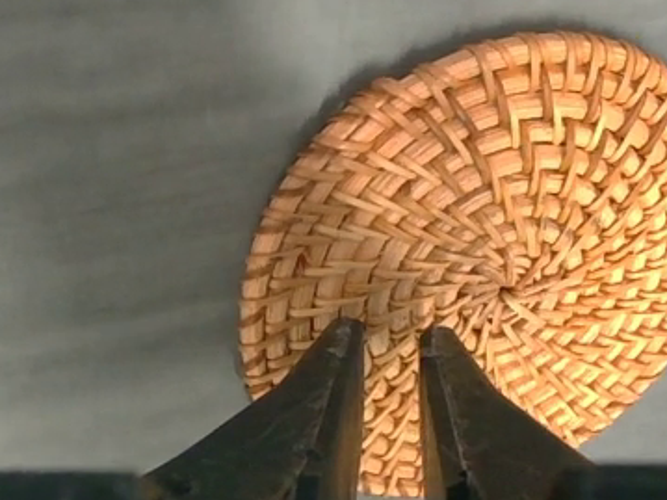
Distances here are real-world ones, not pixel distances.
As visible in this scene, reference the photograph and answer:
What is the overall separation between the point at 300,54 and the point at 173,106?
0.070 ft

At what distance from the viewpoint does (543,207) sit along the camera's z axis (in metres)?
0.14

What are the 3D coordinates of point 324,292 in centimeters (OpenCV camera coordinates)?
(-0.1, 0.7, 14.2)

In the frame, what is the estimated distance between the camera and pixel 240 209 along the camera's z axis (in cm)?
13.8

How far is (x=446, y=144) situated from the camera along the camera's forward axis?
134 mm

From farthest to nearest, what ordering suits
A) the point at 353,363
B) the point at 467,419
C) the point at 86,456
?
the point at 86,456 → the point at 353,363 → the point at 467,419

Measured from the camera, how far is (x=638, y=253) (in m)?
0.16

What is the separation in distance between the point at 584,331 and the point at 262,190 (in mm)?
74

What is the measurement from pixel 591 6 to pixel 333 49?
0.157ft

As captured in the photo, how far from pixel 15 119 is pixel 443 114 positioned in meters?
0.07

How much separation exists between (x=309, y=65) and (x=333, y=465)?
6.6 centimetres

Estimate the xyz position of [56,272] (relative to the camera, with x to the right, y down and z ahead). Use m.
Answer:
(-0.044, 0.004, 0.134)

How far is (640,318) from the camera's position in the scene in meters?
0.17

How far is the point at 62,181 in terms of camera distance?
12.7 cm

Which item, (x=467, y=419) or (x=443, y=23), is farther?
(x=443, y=23)

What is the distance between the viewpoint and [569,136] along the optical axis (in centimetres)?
13.9

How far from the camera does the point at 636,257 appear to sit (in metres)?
0.16

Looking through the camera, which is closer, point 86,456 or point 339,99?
point 339,99

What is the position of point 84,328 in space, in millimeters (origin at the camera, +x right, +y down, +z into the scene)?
(-42, 13, 141)

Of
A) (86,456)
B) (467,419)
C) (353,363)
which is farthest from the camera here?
(86,456)

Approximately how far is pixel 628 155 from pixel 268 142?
0.218ft

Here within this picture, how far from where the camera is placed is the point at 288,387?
0.358 feet

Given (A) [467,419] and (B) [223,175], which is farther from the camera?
(B) [223,175]
